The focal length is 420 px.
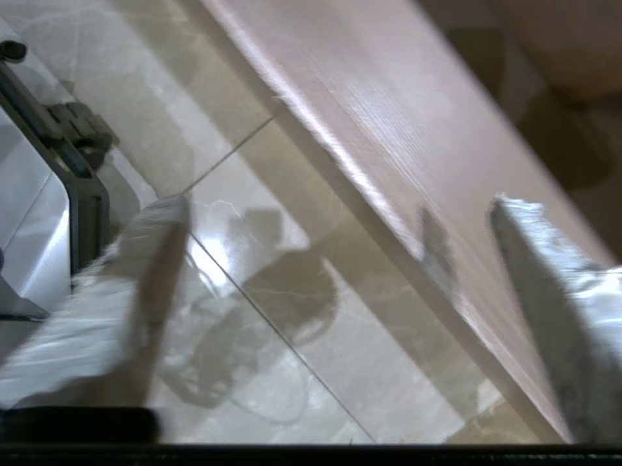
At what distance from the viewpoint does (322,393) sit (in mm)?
639

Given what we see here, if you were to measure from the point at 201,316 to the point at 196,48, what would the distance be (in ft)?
1.282

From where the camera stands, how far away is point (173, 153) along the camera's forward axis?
1.988 ft

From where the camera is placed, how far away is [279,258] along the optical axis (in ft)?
2.030

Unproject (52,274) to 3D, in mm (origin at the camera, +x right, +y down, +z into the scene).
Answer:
(-245, 40, 390)

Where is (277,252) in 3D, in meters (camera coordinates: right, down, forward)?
(-0.050, 0.030, 0.618)

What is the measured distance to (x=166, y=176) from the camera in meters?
0.609

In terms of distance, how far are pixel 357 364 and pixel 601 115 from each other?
1.476 feet

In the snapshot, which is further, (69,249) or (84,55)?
(84,55)

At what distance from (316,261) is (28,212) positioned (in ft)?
1.199

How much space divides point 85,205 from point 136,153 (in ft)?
0.761

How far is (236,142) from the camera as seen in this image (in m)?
0.605

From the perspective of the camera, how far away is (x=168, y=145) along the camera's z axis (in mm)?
605

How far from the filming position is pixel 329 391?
639mm

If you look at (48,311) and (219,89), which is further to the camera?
(219,89)

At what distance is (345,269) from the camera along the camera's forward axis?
24.48 inches

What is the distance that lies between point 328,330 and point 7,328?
401 mm

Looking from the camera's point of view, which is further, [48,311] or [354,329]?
[354,329]

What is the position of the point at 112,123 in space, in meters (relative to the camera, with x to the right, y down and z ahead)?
(-0.290, -0.160, 0.602)

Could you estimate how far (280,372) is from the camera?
633 millimetres

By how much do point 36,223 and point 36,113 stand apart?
0.112 metres
